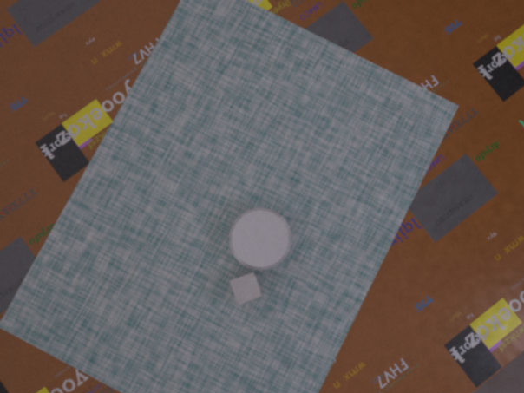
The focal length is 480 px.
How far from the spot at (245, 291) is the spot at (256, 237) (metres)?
approximately 0.075 meters

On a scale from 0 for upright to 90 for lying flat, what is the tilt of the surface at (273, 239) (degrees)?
approximately 90 degrees

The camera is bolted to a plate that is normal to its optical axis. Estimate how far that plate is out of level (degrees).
approximately 7 degrees

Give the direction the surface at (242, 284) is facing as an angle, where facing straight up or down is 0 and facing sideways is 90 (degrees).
approximately 0 degrees

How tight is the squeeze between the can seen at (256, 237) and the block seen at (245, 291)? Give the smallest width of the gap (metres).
approximately 0.004 meters

